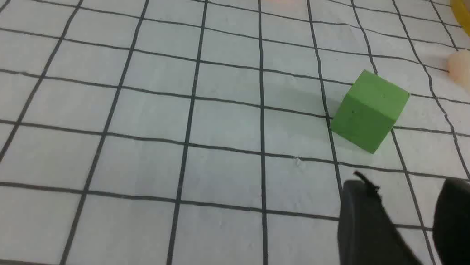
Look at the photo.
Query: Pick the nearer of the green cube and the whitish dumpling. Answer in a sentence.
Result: For the green cube versus the whitish dumpling, closer to the camera is the green cube.
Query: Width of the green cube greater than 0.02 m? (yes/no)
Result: Yes.
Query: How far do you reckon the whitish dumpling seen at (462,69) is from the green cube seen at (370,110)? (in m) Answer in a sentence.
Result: In the real scene, the whitish dumpling and the green cube are separated by 0.162 m, point to point.
